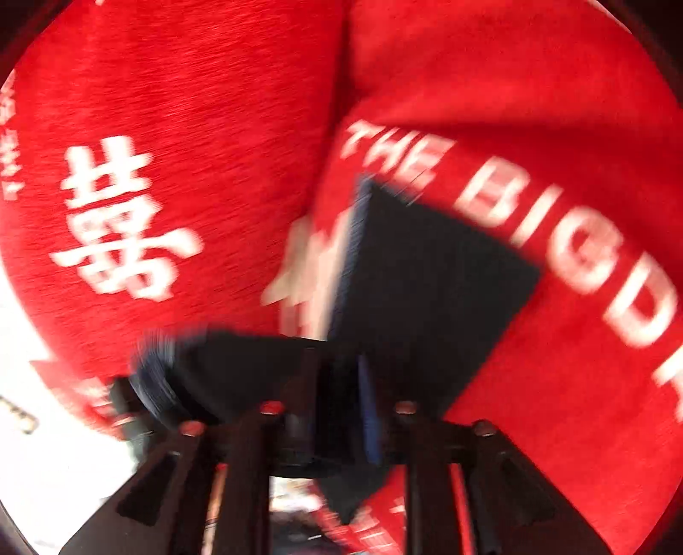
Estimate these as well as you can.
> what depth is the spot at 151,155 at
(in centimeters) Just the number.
14.5
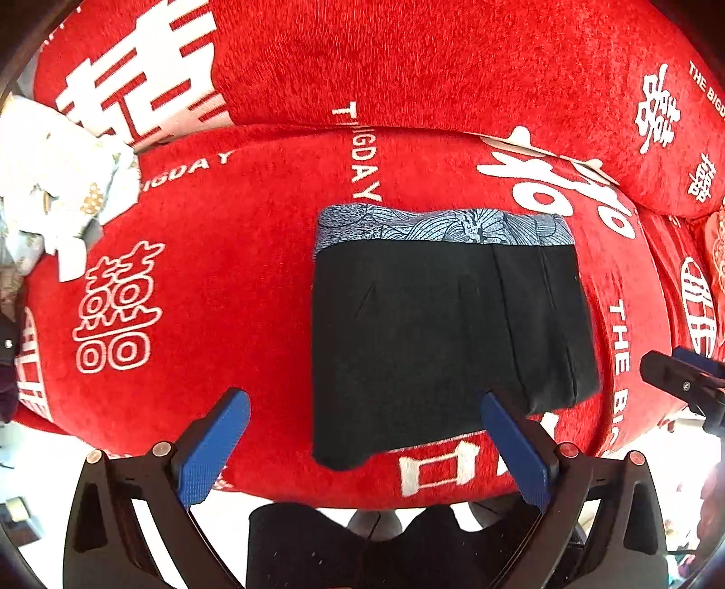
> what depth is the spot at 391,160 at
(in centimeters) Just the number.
34.3
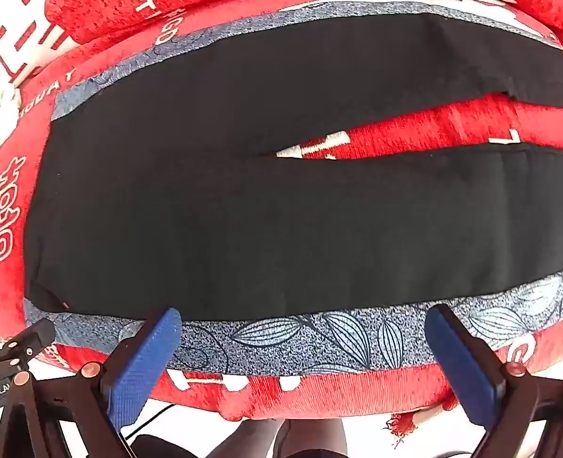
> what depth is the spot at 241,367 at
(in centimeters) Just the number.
22.2
